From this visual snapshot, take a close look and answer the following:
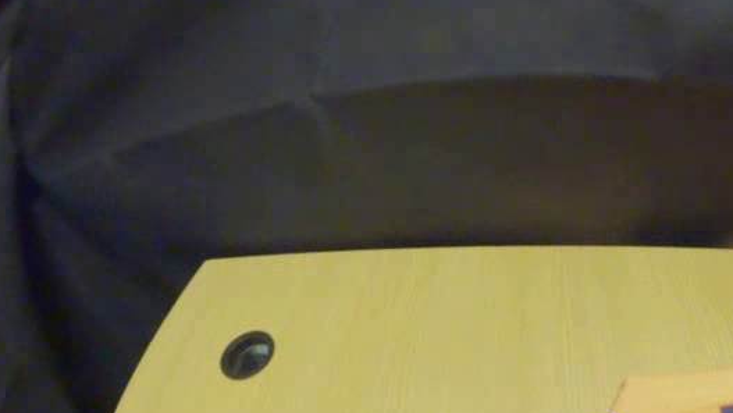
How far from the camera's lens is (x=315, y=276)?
50.4cm

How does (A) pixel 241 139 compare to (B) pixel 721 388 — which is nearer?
(B) pixel 721 388

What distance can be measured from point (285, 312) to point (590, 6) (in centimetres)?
45.3

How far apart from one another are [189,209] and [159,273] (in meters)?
0.172

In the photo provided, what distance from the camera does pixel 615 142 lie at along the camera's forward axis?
0.391 meters

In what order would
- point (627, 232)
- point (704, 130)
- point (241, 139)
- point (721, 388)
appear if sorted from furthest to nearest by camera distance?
point (241, 139), point (627, 232), point (704, 130), point (721, 388)

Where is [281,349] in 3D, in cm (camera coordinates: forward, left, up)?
(40.9, 8.9, -14.7)

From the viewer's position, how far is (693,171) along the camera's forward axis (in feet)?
1.217

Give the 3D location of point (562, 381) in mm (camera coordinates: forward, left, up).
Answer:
(291, -146, -152)

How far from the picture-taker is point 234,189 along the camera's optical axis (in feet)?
1.847

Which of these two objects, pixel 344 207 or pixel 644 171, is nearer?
pixel 644 171

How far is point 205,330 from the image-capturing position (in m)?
0.468

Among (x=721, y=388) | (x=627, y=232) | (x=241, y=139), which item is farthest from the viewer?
(x=241, y=139)

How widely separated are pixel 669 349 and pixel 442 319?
208 mm

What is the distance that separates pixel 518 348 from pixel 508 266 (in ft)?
0.406

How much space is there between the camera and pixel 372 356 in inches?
14.62

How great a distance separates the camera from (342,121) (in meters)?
0.478

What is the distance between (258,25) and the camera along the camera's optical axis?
18.06 inches

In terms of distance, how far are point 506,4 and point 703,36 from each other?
18.8cm

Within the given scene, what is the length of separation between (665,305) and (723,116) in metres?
0.233

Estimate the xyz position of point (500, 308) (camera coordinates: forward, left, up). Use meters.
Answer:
(0.387, -0.122, -0.106)

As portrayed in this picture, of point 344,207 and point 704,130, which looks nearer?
point 704,130

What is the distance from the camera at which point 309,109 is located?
19.03 inches
